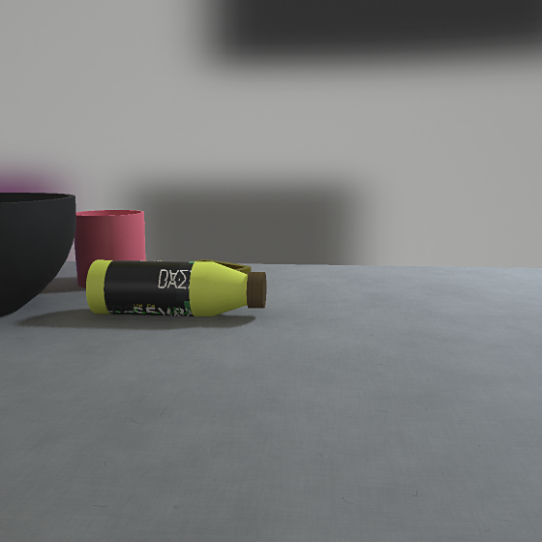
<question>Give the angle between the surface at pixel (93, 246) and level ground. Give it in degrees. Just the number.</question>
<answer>89</answer>
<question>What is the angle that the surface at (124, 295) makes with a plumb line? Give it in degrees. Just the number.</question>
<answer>4</answer>
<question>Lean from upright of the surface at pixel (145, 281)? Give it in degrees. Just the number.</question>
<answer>27</answer>
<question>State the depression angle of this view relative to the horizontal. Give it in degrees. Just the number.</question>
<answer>11</answer>
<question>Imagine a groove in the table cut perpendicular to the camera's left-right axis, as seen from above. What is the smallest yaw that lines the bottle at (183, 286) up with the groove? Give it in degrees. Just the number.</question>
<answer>84</answer>
